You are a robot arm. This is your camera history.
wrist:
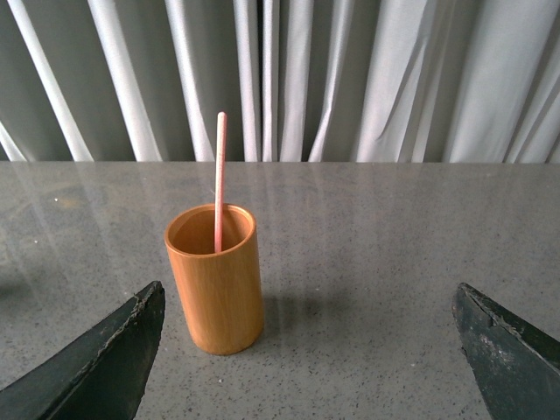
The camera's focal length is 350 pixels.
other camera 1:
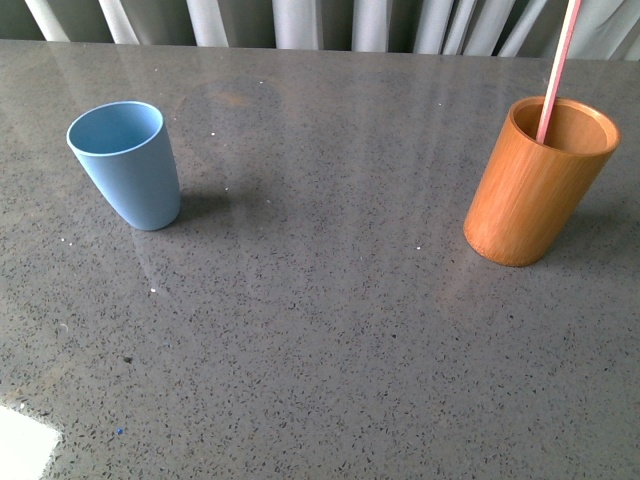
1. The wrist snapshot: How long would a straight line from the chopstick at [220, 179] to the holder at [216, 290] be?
4.1 inches
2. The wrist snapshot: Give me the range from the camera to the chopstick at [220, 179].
13.1 inches
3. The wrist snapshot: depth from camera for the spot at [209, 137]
27.2 inches
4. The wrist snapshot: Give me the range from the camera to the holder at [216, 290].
11.6 inches
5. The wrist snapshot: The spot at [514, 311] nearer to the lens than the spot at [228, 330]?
no
